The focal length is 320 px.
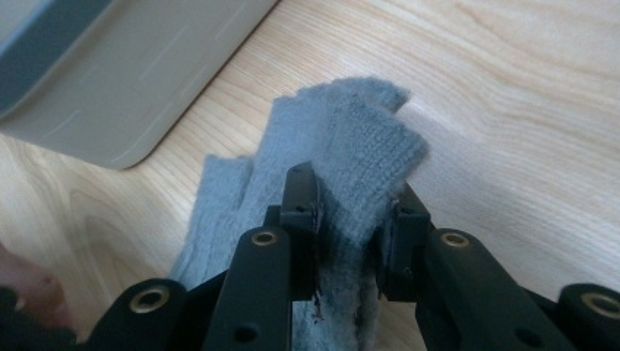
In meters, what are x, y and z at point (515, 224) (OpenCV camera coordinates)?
(0.081, 0.019, 0.124)

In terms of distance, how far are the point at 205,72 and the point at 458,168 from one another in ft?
0.502

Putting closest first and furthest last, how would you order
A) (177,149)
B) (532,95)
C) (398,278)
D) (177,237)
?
(398,278) → (532,95) → (177,237) → (177,149)

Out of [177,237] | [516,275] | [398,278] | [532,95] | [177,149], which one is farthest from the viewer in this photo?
[177,149]

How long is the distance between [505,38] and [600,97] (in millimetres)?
48

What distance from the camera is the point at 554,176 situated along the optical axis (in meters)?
0.125

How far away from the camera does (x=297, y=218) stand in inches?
3.04

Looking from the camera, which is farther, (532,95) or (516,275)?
(532,95)

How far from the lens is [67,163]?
22.2cm

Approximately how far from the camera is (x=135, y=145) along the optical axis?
0.186 m

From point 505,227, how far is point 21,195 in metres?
0.300

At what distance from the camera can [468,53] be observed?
156mm

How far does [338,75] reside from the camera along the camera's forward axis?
17.5 centimetres

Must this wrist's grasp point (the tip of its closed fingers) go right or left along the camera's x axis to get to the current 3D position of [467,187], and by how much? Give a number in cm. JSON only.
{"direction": "right", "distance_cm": 5.8}

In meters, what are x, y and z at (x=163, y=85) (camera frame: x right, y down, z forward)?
(-0.082, -0.050, 0.177)

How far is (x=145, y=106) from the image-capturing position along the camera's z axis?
0.576ft

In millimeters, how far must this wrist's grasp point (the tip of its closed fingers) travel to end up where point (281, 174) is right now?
42

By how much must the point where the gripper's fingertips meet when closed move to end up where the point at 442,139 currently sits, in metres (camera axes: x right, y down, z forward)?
(0.052, -0.023, 0.032)

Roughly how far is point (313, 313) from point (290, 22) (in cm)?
17.5

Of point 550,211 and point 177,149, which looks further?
point 177,149

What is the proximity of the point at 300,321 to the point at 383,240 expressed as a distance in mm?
39

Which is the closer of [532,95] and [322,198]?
[322,198]

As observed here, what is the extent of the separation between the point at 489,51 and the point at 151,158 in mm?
197

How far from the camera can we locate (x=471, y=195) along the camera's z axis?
0.434 feet

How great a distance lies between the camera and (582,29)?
0.467ft

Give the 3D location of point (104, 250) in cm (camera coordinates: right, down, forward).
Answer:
(-11.9, 4.4, 18.4)

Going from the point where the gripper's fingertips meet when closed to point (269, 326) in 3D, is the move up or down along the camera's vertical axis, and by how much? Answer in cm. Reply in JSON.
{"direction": "down", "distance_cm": 1.7}
